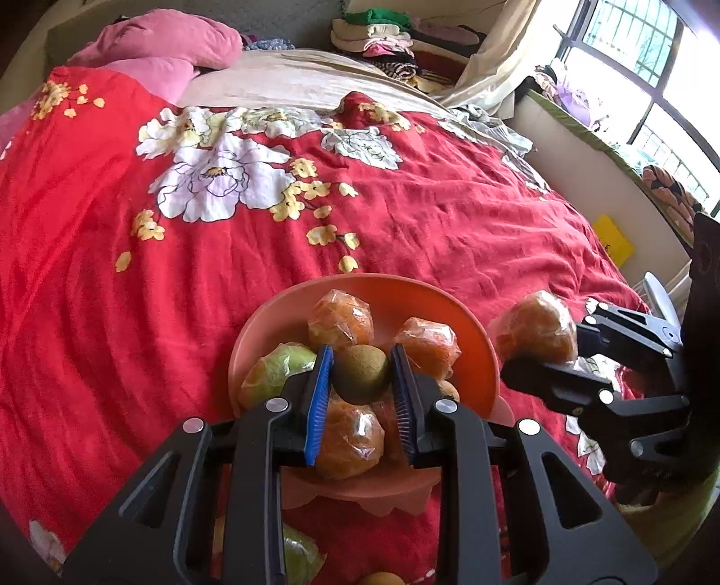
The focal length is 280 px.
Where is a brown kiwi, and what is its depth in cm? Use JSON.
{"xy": [361, 374], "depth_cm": 10.7}
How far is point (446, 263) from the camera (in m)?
0.228
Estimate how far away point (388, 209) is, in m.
0.247
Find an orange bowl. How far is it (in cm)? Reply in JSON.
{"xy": [477, 347], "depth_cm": 16.6}
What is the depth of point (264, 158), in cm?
26.0
